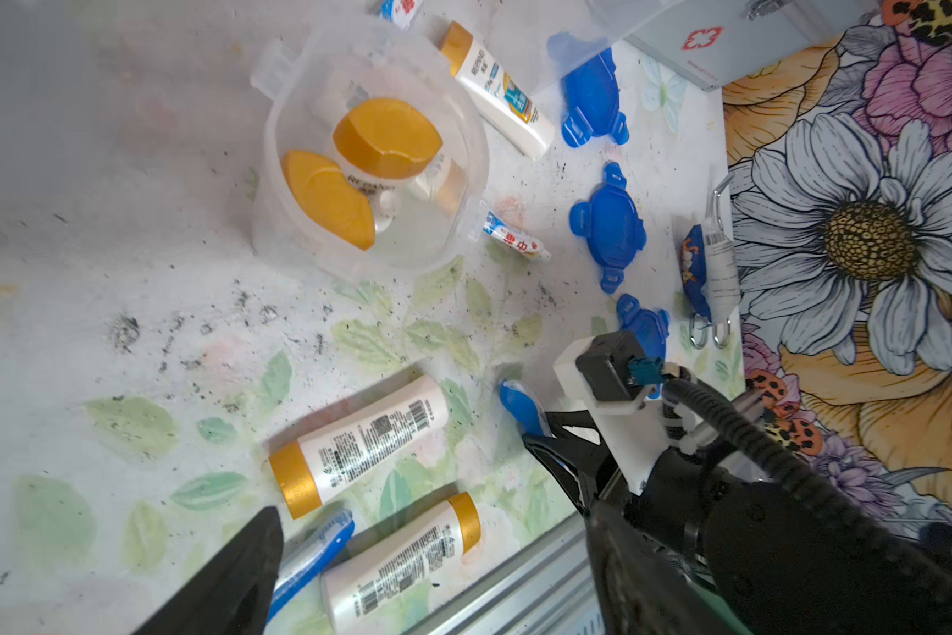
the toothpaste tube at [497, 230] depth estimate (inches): 11.8
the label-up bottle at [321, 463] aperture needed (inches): 1.3
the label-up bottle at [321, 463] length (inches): 4.4
